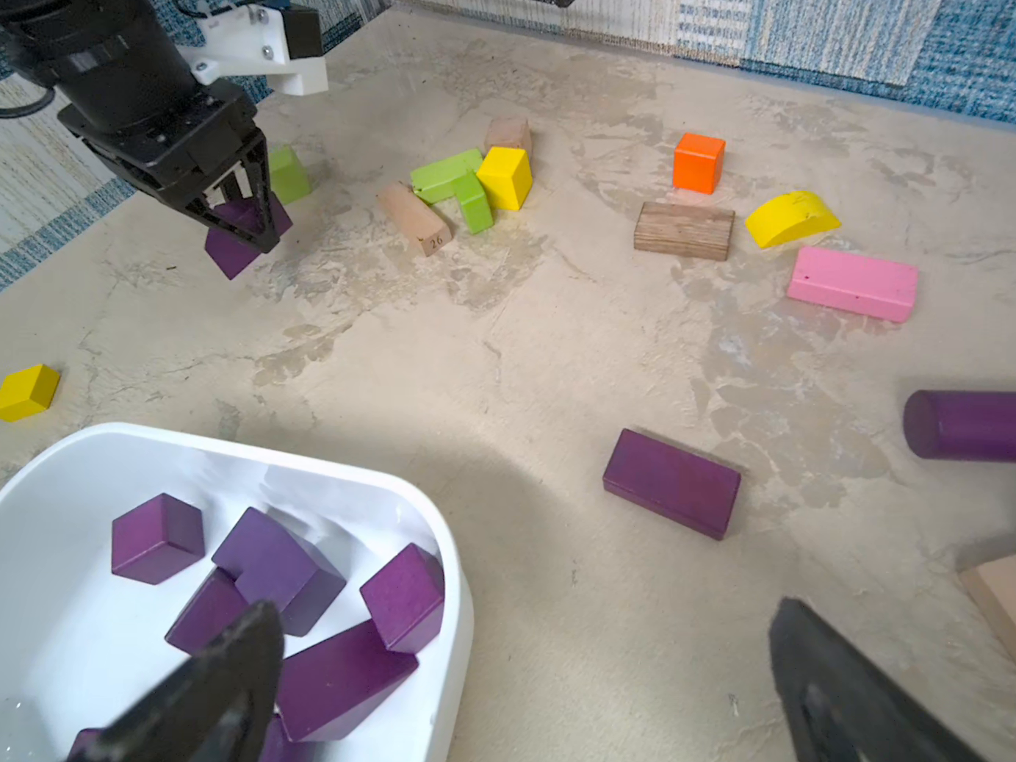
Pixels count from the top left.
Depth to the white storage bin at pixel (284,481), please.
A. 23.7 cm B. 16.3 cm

A

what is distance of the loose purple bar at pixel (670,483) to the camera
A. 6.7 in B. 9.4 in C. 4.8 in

B

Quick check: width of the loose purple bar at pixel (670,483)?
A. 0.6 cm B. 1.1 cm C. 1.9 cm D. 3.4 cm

D

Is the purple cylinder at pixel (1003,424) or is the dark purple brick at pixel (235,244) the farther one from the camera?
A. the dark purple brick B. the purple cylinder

A

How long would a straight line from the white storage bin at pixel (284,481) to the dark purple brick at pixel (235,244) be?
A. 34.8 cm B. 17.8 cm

B

